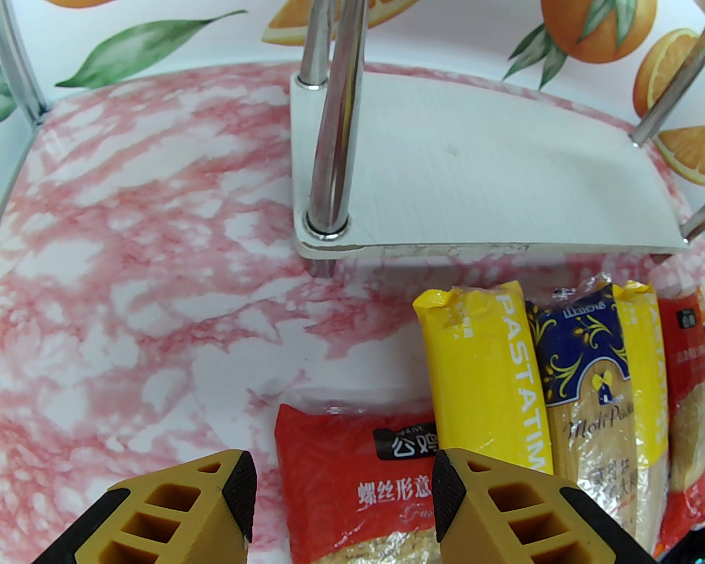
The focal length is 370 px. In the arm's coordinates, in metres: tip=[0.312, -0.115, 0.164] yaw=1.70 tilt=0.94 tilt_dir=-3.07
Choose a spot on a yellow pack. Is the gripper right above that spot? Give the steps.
Yellow pack: at (483, 370)
Going straight down, the gripper lands at: (306, 455)
Offset right in the picture: about 0.097 m
Offset up in the picture: about 0.042 m
Picture right, in the arm's axes = (cos(yaw), sin(yaw)) = (cos(1.70), sin(1.70)) = (-0.129, 0.992)
Picture up, in the arm's axes = (-sin(yaw), cos(yaw)) = (-0.992, -0.129)
Move = offset right * picture right + offset up * picture up = 0.097 * (-0.129, 0.992) + 0.042 * (-0.992, -0.129) = (-0.054, 0.091) m
Goal = tip + move = (0.312, -0.115) + (-0.054, 0.091) = (0.258, -0.024) m
Length of the move = sqrt((-0.054)^2 + 0.091^2) = 0.106 m
Lined up (within 0.02 m)? 0.106 >= 0.02, so no
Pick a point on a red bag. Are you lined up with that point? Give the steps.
Red bag: at (356, 475)
Going straight down, the gripper lands at: (306, 455)
Offset right in the picture: about 0.028 m
Offset up in the picture: about -0.012 m
Picture right, in the arm's axes = (cos(yaw), sin(yaw)) = (cos(1.70), sin(1.70)) = (-0.129, 0.992)
Picture up, in the arm's axes = (-sin(yaw), cos(yaw)) = (-0.992, -0.129)
Move = offset right * picture right + offset up * picture up = 0.028 * (-0.129, 0.992) + (-0.012) * (-0.992, -0.129) = (0.008, 0.029) m
Goal = tip + move = (0.312, -0.115) + (0.008, 0.029) = (0.320, -0.086) m
Length of the move = sqrt(0.008^2 + 0.029^2) = 0.030 m
Lined up (within 0.02 m)? 0.030 >= 0.02, so no
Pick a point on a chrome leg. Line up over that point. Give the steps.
Chrome leg: at (326, 216)
Going straight down, the gripper lands at: (306, 455)
Offset right in the picture: about 0.008 m
Offset up in the picture: about 0.133 m
Picture right, in the arm's axes = (cos(yaw), sin(yaw)) = (cos(1.70), sin(1.70)) = (-0.129, 0.992)
Picture up, in the arm's axes = (-sin(yaw), cos(yaw)) = (-0.992, -0.129)
Move = offset right * picture right + offset up * picture up = 0.008 * (-0.129, 0.992) + 0.133 * (-0.992, -0.129) = (-0.133, -0.009) m
Goal = tip + move = (0.312, -0.115) + (-0.133, -0.009) = (0.179, -0.124) m
Length of the move = sqrt((-0.133)^2 + (-0.009)^2) = 0.133 m
Already lined up (within 0.02 m)? 0.133 >= 0.02, so no
